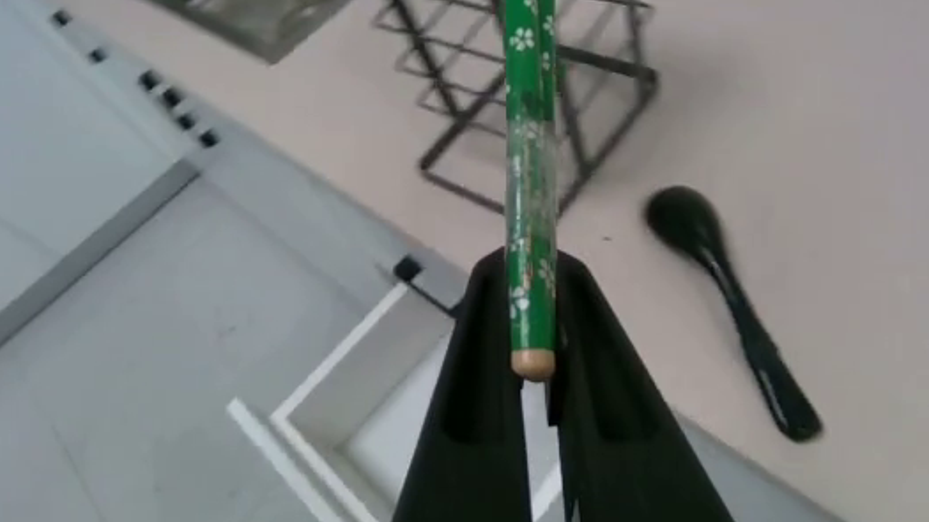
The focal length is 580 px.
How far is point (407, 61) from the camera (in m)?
0.52
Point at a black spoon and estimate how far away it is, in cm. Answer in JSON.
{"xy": [682, 220], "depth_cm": 33.0}
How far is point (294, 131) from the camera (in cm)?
49.8
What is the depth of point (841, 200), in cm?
33.8
